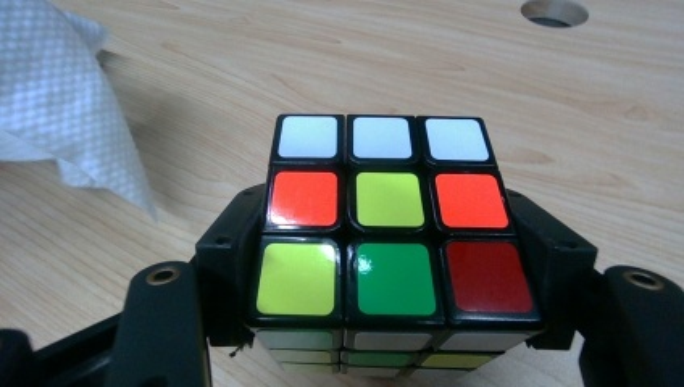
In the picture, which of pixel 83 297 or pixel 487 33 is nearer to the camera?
pixel 83 297

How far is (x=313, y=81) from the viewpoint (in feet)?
0.810

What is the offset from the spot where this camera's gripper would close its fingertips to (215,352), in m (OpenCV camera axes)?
(-0.060, 0.057, 0.030)

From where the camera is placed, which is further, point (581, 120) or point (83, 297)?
point (581, 120)

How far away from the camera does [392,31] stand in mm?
280

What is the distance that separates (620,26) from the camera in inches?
10.17

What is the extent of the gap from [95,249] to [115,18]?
266mm

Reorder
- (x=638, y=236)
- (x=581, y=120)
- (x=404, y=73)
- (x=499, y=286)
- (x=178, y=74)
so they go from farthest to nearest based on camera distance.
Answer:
(x=178, y=74)
(x=404, y=73)
(x=581, y=120)
(x=638, y=236)
(x=499, y=286)

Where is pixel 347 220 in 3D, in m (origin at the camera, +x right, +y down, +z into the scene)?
(0.001, 0.005, 0.068)

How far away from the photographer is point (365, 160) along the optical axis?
0.250 feet

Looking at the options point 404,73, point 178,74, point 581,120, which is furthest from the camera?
point 178,74

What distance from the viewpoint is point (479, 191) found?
7.1 centimetres

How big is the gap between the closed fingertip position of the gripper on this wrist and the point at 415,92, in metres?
0.146

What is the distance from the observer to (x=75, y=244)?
0.591ft

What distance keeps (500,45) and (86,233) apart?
29.3 cm

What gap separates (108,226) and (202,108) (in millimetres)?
97

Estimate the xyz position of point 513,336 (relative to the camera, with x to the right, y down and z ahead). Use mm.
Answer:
(30, 25, 60)

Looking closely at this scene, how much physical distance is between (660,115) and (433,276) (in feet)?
0.749

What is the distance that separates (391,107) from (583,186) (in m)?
0.115

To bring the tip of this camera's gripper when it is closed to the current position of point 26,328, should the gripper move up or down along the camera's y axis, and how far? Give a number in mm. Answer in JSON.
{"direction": "down", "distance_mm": 51}

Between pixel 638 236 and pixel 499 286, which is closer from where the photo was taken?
pixel 499 286

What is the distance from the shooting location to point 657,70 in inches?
8.88

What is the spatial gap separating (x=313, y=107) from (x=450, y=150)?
16.5 cm

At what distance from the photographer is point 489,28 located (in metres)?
0.272

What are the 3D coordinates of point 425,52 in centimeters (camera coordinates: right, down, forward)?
(6.2, -10.5, 25.8)

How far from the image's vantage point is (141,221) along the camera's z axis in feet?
0.608

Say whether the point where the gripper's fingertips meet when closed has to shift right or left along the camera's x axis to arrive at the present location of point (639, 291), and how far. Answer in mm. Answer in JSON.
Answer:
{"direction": "right", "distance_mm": 36}
